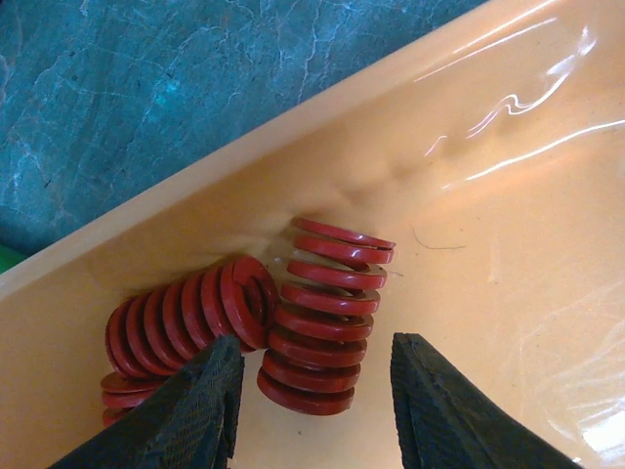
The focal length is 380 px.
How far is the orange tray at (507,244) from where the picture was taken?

4.7 in

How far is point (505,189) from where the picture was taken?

4.7 in

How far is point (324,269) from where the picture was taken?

4.2 in

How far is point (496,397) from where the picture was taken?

4.7 in

